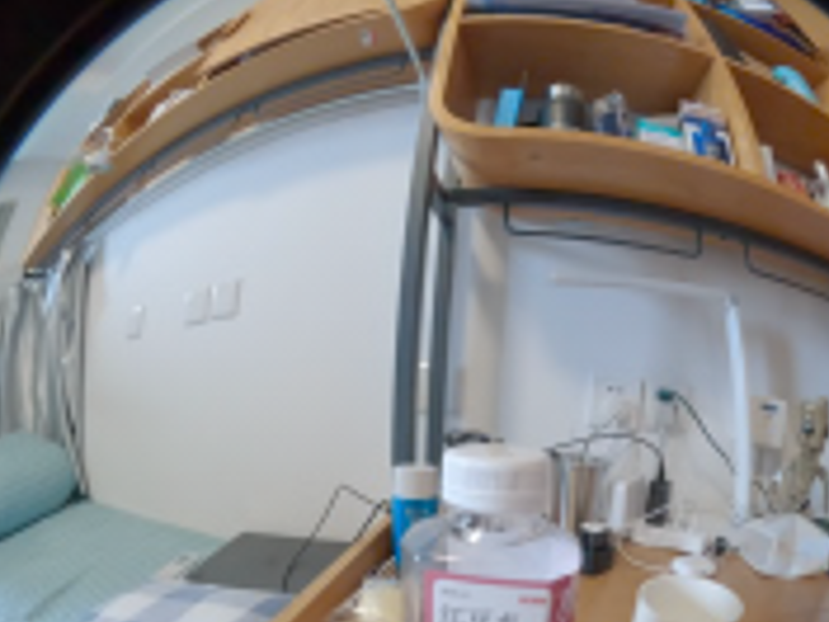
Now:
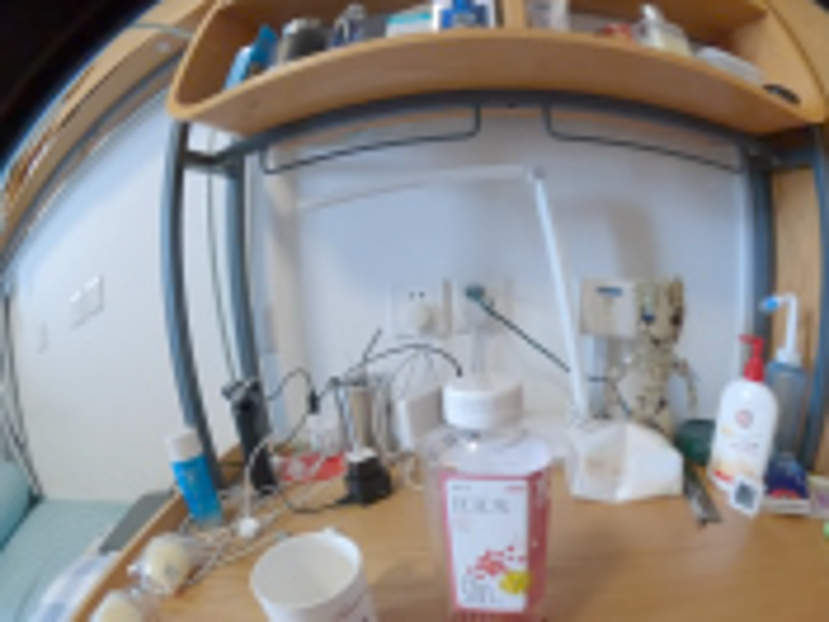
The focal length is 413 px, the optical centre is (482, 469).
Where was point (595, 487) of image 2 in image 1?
[778, 565]
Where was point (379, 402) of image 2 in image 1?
[605, 481]
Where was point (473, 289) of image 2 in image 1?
[665, 393]
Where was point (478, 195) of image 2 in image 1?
[672, 307]
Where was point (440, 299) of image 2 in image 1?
[637, 396]
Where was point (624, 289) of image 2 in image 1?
[779, 407]
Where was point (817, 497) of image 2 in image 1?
out of view
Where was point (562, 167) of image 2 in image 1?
[734, 293]
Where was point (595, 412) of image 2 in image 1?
[750, 510]
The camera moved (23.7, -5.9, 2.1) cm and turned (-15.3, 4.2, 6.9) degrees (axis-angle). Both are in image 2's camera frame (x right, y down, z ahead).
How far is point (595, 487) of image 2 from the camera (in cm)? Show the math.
Match in image 1: (778, 565)
Lens distortion: too large to triangulate
Estimated depth ≈ 44.6 cm
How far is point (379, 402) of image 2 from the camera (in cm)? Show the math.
Match in image 1: (605, 481)
Lens distortion: small
Without the rotation = (605, 481) rotated by (15.3, -4.2, -6.9) degrees = (570, 356)
Shift in x = 570 - 379 = 191 px
Pixels from centre = 570 - 482 = 88 px
Depth = (focal length × move right - pixels from centre × move ahead) / shift = (413 × 23.7 - 88 × 2.1) / 191 = (9788.1 - 184.8) / 191 = 9603.3 / 191 = 50.3 cm
